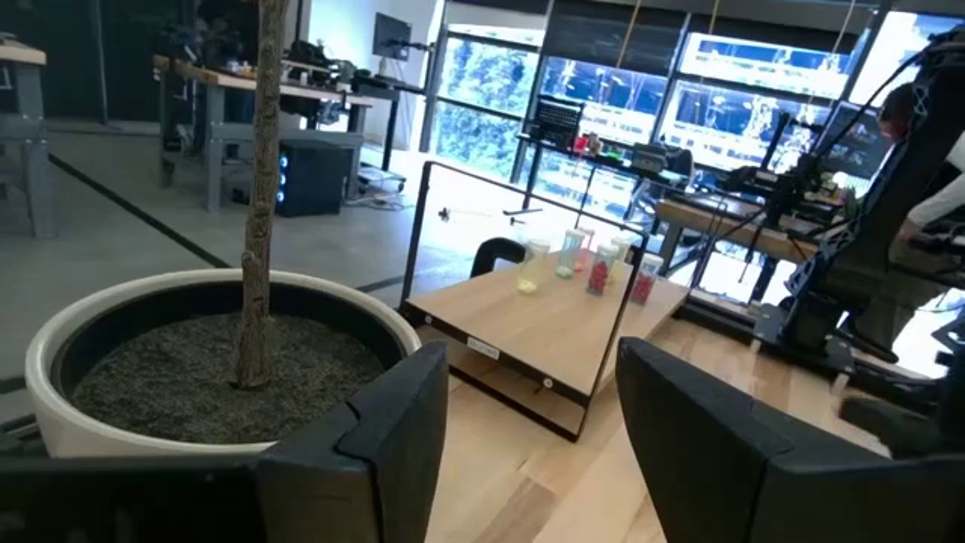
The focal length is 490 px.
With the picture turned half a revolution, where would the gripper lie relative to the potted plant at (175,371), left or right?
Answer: left
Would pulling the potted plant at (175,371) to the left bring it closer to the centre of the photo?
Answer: no
